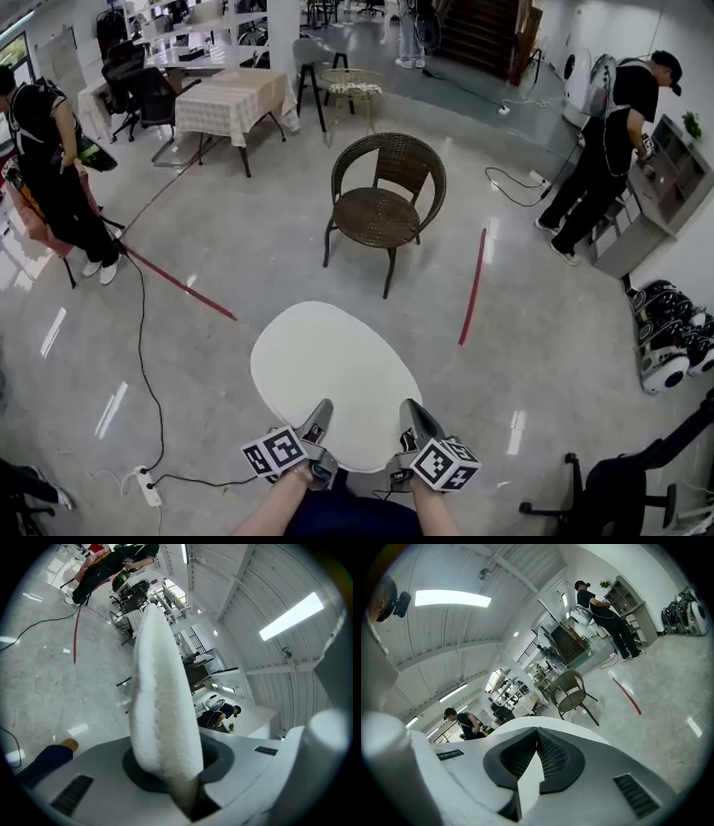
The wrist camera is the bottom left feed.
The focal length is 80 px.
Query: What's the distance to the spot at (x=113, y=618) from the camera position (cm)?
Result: Around 134.1 centimetres.
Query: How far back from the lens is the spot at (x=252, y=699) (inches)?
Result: Approximately 82.9 inches.
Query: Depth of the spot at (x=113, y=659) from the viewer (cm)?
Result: 100.3 centimetres from the camera.
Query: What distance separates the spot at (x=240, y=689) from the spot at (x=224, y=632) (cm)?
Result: That's roughly 227.0 centimetres.
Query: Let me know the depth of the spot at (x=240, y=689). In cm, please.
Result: 290.0 centimetres.
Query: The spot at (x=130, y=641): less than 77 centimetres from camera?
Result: Nope.
